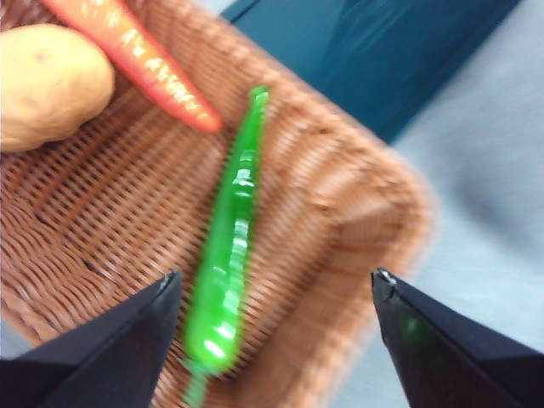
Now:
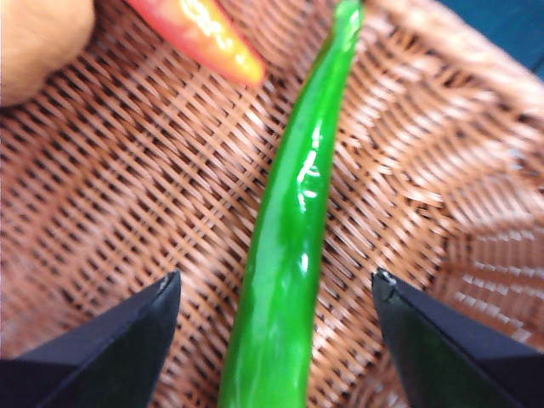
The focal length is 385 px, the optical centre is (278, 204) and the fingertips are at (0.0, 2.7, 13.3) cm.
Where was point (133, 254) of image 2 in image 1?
[132, 237]
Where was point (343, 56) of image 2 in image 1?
[259, 115]
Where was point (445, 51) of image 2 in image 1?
[316, 113]
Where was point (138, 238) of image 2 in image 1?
[136, 227]
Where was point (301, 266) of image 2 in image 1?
[241, 240]
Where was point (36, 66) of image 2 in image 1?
[79, 118]
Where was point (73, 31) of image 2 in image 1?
[102, 97]
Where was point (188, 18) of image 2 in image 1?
[169, 93]
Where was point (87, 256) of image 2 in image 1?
[102, 238]
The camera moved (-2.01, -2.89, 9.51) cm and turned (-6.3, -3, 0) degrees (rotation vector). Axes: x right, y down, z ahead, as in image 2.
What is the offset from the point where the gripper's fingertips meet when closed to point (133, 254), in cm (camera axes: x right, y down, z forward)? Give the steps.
Same point in image 1: (132, 237)
Lens distortion: small
Corrected for the turn = (132, 237) rotated by (6.3, 3, 0) degrees = (155, 194)
Shift in y = 194 − 254 = -60 px
Pixels from centre = 194 − 204 = -10 px
Depth = (focal length × move down − pixels from centre × move ahead) ÷ shift = (385 × (-2.89) − (-10) × 9.51) ÷ (-60) = (-1112.65 − (-95.1)) ÷ (-60) = -1017.55 ÷ (-60) = 17.0 cm
Right of the camera = (x − centre x) × depth ÷ focal length = (133 − 278) × 17.0 ÷ 385 = -6.4 cm
Down from the camera = (y − centre y) × depth ÷ focal length = (254 − 204) × 17.0 ÷ 385 = 2.2 cm
From the fingertips = (right, down, depth) − fingertips = (-6.4, 2.2, 17.0) − (0.0, 2.7, 13.3) = (-6.4, -0.5, 3.7) cm
Between the fingers? no
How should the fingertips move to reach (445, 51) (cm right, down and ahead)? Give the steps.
Same point in image 1: (316, 113)
Lens distortion: small
Corrected for the turn = (316, 113) rotated by (6.3, 3, 0) degrees = (338, 66)
Shift in x = 338 − 445 = -107 px
Pixels from centre = 338 − 278 = 60 px
Depth = (focal length × move right − pixels from centre × move ahead) ÷ shift = (385 × (-2.01) − 60 × 9.51) ÷ (-107) = (-773.85 − 570.6) ÷ (-107) = -1344.45 ÷ (-107) = 12.6 cm
Right of the camera = (x − centre x) × depth ÷ focal length = (445 − 278) × 12.6 ÷ 385 = 5.5 cm
Down from the camera = (y − centre y) × depth ÷ focal length = (51 − 204) × 12.6 ÷ 385 = -5.0 cm
From the fingertips = (right, down, depth) − fingertips = (5.5, -5.0, 12.6) − (0.0, 2.7, 13.3) = (5.5, -7.7, -0.7) cm
Between the fingers? no
